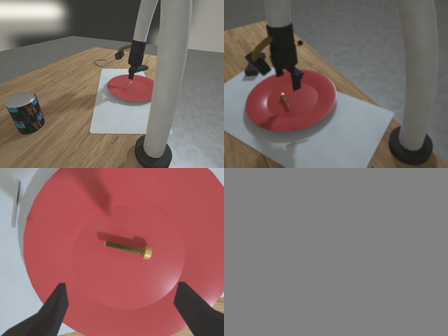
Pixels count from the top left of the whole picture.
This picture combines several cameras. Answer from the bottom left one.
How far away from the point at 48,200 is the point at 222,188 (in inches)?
6.73

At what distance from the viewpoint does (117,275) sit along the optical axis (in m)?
0.160

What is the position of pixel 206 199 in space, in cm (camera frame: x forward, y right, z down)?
(12.1, 9.4, -5.3)

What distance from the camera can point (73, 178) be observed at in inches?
4.66

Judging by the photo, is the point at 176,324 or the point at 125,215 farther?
the point at 176,324

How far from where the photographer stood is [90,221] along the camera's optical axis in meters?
0.140

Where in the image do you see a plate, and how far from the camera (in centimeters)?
(135,217), 13.7 centimeters

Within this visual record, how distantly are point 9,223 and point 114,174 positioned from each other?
135mm

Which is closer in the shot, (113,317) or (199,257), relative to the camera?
(199,257)

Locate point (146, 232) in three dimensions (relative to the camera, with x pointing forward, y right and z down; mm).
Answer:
(142, 40, -23)

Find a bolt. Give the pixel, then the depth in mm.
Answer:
(143, 252), 138 mm

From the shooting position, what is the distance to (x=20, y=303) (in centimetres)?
18.4

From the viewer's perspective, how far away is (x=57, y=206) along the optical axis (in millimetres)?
128

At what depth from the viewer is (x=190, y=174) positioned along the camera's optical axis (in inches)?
4.48

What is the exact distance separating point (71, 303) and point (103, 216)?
0.404 ft

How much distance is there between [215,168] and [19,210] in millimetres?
217

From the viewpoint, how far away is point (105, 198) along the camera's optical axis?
128 mm

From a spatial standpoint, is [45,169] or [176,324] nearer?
[45,169]

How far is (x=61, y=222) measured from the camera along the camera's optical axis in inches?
5.31
